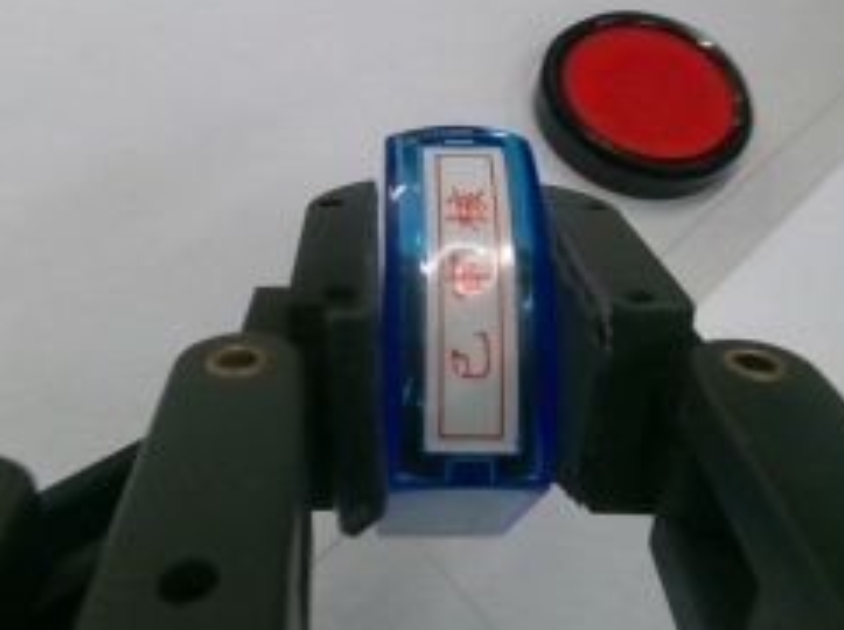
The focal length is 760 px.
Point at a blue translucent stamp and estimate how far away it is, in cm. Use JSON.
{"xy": [467, 260], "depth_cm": 10.1}
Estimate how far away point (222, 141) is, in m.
0.228
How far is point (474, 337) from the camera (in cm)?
9.9
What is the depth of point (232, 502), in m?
0.061
